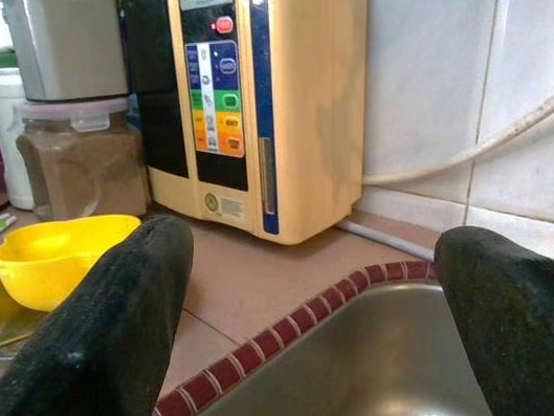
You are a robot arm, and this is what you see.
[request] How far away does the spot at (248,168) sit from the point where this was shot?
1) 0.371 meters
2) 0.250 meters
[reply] 1
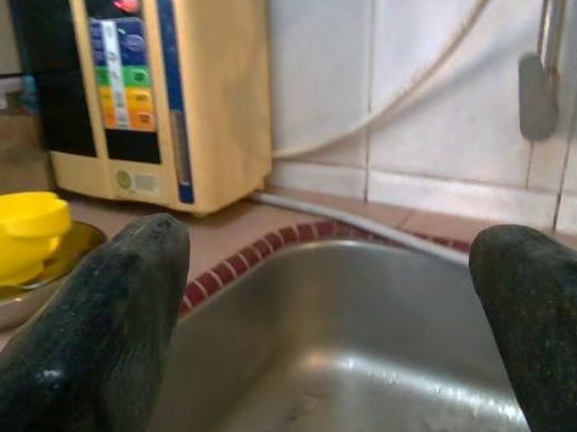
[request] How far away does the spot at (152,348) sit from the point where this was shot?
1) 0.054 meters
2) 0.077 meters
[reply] 2
